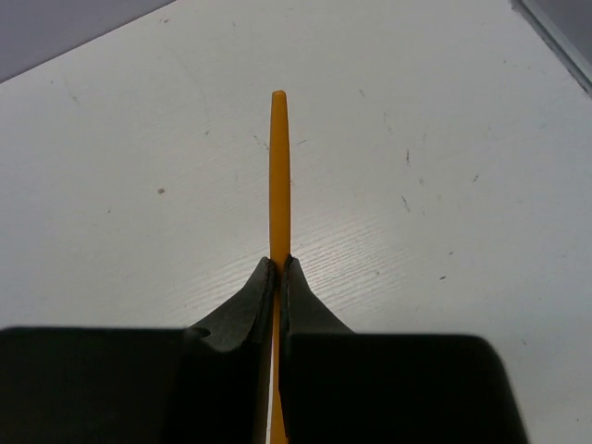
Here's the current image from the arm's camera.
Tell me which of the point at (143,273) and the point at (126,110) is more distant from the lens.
The point at (126,110) is further.
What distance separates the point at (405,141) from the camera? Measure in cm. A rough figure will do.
It's 33 cm away.
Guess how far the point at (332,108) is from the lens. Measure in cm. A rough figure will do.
35 cm.
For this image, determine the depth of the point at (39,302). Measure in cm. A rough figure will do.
Somewhere near 34 cm.
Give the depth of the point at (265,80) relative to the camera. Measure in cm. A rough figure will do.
Approximately 37 cm.
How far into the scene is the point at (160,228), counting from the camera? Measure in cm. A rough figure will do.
Roughly 34 cm from the viewpoint.
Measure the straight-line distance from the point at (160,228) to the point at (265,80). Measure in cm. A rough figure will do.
Around 18 cm.
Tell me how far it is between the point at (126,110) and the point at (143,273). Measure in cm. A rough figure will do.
The distance is about 18 cm.
